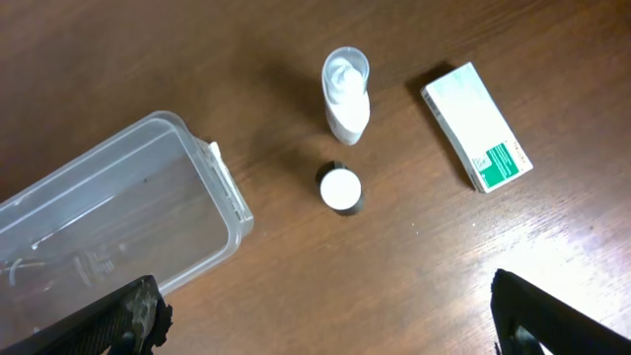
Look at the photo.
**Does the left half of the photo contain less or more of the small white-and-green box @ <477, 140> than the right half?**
Less

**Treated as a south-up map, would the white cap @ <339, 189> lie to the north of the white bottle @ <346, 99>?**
Yes

